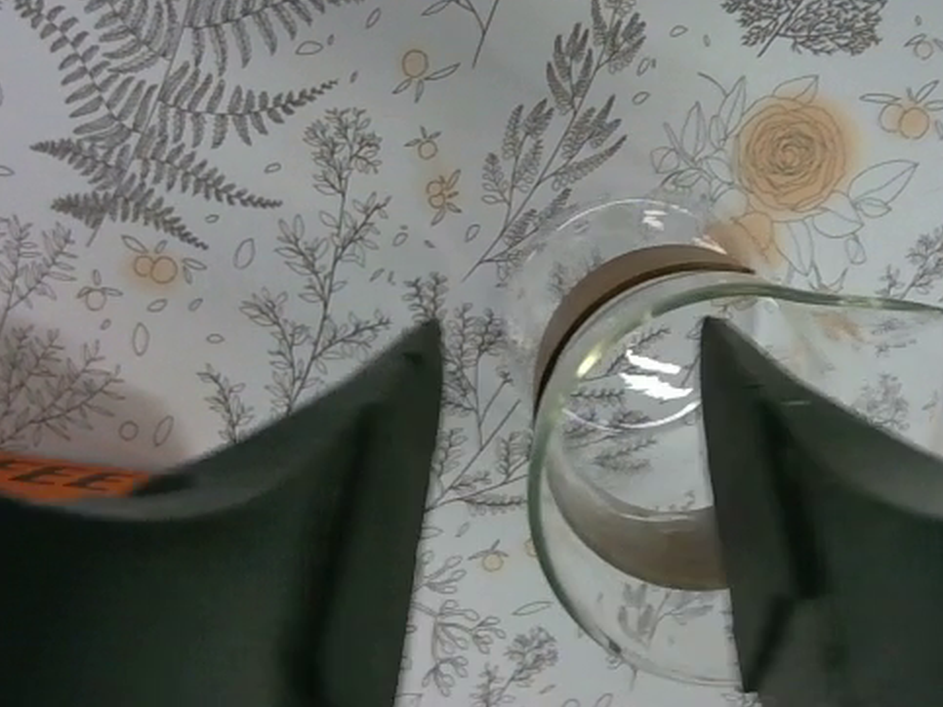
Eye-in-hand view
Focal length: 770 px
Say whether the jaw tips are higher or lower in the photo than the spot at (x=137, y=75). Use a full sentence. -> The jaw tips are lower in the photo.
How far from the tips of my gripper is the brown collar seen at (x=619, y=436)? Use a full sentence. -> Distance from the claw tips to the brown collar seen at (x=619, y=436) is estimated at 126 mm.
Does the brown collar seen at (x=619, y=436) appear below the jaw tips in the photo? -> Yes.
